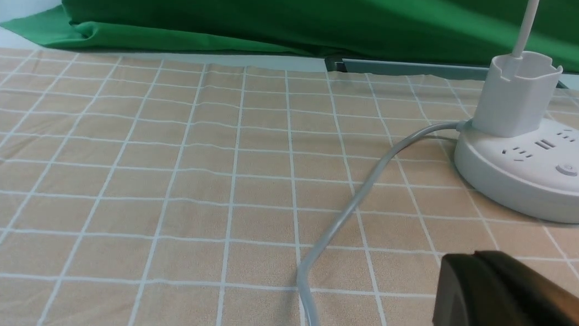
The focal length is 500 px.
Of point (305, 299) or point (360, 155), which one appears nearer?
point (305, 299)

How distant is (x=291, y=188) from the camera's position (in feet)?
1.298

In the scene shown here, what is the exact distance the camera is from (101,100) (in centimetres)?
49.1

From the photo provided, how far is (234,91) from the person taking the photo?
53.2 centimetres

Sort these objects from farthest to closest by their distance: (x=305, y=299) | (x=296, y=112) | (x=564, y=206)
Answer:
(x=296, y=112) → (x=564, y=206) → (x=305, y=299)

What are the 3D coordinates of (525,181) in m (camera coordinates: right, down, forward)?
(0.179, 0.014, 0.380)

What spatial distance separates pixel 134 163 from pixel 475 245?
0.269m

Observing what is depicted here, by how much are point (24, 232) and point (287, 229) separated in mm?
176

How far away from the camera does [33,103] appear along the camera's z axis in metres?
0.474

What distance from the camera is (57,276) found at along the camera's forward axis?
0.986 feet

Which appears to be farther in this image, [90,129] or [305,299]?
[90,129]

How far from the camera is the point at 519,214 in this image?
39.0cm

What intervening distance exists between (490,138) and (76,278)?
33.4 centimetres

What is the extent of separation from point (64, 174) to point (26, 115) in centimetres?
10.8

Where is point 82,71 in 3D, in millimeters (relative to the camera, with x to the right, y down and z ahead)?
(-224, -99, 540)

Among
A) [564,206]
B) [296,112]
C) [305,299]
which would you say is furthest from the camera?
[296,112]

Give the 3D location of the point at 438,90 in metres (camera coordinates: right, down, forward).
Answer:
(0.171, -0.084, 0.574)

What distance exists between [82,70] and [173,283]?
13.14 inches

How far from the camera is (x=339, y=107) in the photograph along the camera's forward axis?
0.519 metres

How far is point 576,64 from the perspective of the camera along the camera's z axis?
63.7cm

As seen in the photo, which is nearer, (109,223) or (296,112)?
(109,223)

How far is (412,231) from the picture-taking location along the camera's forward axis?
36.3 centimetres

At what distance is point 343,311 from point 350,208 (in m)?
0.098
